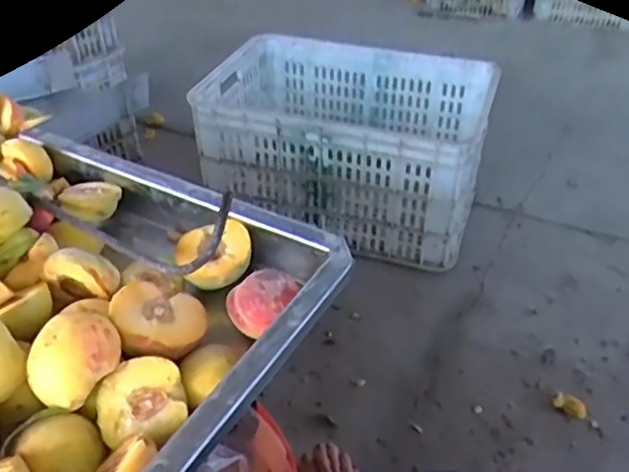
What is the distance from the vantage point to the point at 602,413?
0.896 meters

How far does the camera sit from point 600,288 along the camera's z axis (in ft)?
3.521

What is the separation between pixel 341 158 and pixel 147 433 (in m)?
0.699

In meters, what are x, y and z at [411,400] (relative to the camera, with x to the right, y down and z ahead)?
(0.142, 0.241, 0.930)

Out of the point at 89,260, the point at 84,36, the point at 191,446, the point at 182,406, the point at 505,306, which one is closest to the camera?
the point at 191,446

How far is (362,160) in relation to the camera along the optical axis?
1043 mm

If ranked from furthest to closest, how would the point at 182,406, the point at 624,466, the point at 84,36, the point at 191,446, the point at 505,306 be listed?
the point at 84,36 → the point at 505,306 → the point at 624,466 → the point at 182,406 → the point at 191,446

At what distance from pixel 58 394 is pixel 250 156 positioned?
747mm

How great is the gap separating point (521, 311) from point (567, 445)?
0.236 m

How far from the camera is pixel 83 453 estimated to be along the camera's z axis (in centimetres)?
41.5

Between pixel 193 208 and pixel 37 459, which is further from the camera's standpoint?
pixel 193 208

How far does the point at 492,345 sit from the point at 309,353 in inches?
11.49

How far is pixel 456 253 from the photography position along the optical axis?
1130mm

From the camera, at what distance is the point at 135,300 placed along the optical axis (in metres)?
0.488

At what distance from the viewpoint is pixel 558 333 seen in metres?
1.005

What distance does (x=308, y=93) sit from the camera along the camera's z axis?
1.342m

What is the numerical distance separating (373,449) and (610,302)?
0.482m

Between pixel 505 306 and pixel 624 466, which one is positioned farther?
pixel 505 306

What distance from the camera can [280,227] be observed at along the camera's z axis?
0.549 metres

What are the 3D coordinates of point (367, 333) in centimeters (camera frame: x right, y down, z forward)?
(8.5, 15.8, 103.0)

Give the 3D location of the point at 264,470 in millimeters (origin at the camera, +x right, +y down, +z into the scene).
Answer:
(-56, 261, 707)

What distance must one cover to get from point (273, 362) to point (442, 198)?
65.8cm

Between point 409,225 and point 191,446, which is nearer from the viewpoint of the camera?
point 191,446
